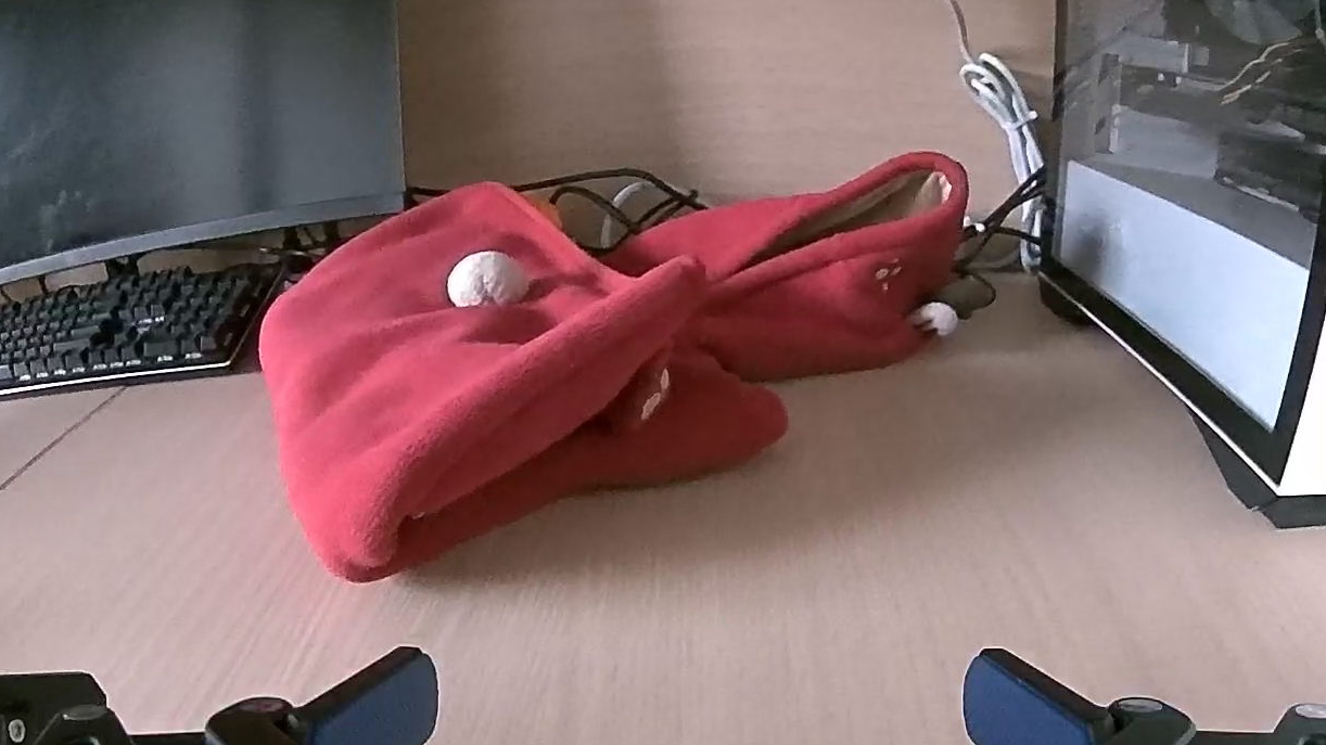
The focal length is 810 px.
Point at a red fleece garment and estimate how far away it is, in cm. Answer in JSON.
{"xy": [817, 286], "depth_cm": 43.7}
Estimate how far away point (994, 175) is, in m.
0.539
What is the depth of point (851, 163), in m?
0.550
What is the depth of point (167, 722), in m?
0.239
